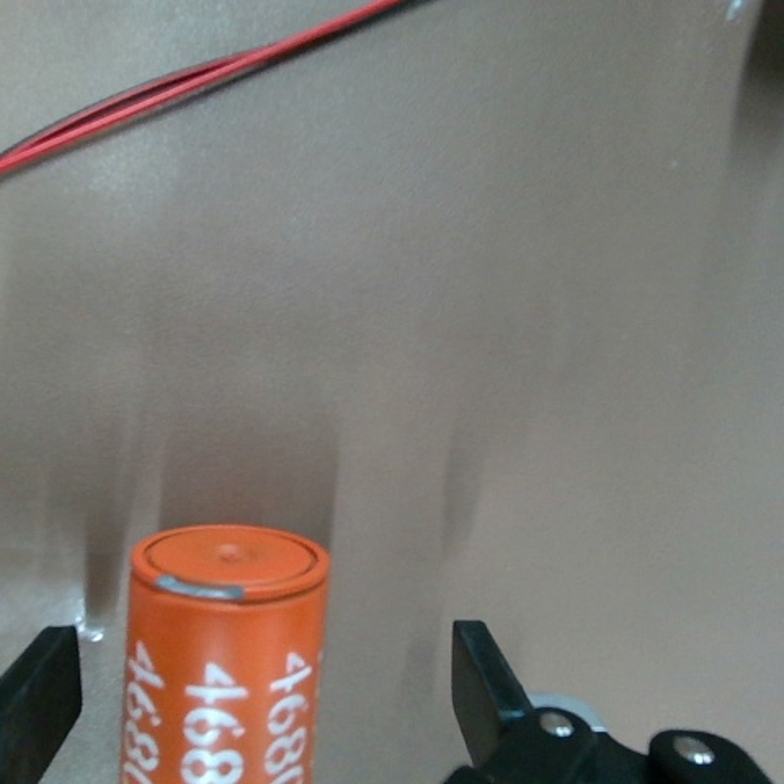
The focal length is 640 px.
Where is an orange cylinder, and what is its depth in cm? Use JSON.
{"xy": [226, 629], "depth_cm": 12.5}
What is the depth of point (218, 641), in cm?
12.5
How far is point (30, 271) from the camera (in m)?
0.152
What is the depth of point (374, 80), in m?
0.161
